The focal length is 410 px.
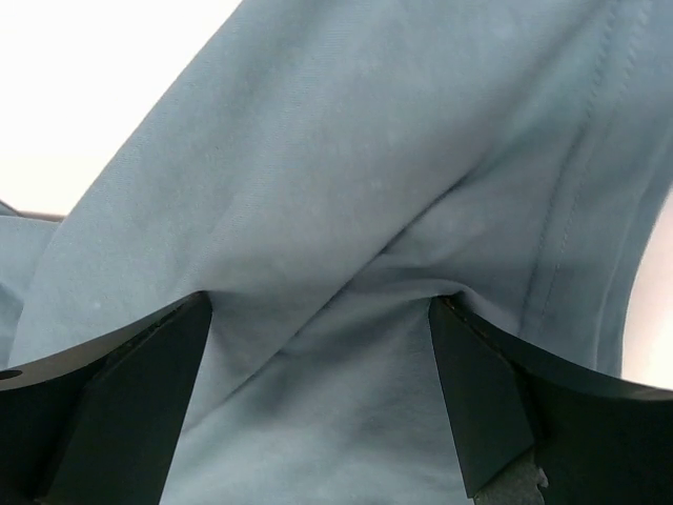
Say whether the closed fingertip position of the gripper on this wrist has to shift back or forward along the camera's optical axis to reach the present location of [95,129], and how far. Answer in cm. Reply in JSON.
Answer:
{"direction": "forward", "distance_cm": 2.2}

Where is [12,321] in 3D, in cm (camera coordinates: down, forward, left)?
(2.8, 18.5, 14.7)

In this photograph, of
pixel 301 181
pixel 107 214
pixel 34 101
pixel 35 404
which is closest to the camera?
pixel 35 404

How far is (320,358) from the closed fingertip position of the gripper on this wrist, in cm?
2.3

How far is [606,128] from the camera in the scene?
0.119 metres

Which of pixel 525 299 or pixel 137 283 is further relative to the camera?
pixel 137 283

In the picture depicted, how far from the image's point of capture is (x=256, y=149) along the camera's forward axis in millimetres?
138

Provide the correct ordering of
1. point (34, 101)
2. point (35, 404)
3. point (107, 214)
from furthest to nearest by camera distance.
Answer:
point (34, 101), point (107, 214), point (35, 404)

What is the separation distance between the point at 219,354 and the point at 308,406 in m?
0.041

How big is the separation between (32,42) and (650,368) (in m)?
0.265

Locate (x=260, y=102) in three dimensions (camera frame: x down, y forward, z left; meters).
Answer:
(-0.052, 0.135, 0.025)

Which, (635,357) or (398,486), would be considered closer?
(635,357)

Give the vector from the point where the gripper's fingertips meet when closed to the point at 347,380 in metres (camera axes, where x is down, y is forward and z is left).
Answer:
(0.029, 0.007, -0.010)

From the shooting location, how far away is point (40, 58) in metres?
0.169

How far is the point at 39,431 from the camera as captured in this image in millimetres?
65

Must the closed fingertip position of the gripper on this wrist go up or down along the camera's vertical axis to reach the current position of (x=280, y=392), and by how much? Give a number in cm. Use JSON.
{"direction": "down", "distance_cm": 3.7}

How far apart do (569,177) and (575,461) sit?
91 millimetres

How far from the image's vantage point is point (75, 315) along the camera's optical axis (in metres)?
0.166

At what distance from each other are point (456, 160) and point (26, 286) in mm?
186

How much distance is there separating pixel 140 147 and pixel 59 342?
0.299 feet

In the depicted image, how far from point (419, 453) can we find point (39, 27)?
0.227 m

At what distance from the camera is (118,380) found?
0.088 m

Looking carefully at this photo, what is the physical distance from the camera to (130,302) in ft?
0.527

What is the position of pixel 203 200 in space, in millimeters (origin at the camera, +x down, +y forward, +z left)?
(-21, 147, 48)

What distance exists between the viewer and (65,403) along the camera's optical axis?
2.79 inches

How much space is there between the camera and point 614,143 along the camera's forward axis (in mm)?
119

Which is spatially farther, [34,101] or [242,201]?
[34,101]
